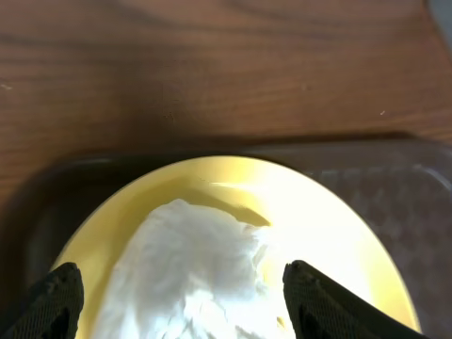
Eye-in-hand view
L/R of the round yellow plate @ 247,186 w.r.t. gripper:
Right
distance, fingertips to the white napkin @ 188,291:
3.9 cm
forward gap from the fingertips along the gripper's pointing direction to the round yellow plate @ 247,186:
7.9 cm
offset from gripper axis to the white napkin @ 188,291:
Right: 0.4 cm, down: 3.1 cm
